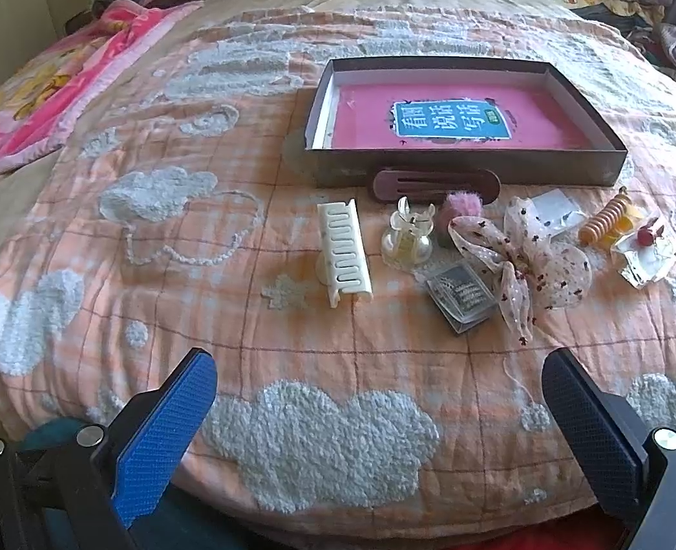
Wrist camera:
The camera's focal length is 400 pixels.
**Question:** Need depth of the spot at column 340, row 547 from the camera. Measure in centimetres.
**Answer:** Roughly 28.2 cm.

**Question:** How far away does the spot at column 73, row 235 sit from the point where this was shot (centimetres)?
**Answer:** That's 34.3 cm.

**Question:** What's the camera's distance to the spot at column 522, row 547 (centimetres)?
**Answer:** It's roughly 24.8 cm from the lens.

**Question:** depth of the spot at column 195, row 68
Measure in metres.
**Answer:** Close to 0.589 m.

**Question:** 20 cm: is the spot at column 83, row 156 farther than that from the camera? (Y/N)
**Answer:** Y.

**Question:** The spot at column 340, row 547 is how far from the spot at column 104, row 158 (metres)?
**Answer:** Approximately 0.504 m.

